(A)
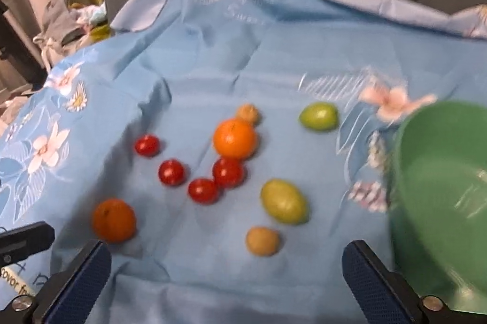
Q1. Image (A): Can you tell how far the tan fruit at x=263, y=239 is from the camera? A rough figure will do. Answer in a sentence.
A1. Relative to the camera, the tan fruit at x=263, y=239 sits at a depth of 0.22 metres.

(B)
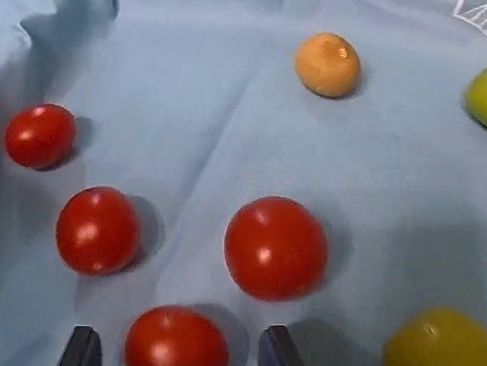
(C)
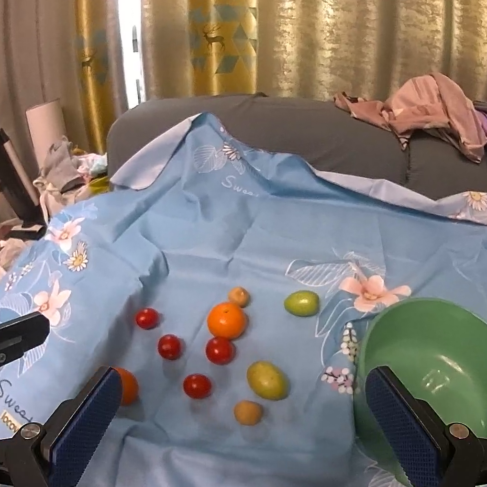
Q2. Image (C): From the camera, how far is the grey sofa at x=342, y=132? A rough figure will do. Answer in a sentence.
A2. The estimated depth of the grey sofa at x=342, y=132 from the camera is 0.58 metres.

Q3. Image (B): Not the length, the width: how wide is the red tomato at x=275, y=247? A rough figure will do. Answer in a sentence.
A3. The red tomato at x=275, y=247 measures 0.03 metres across.

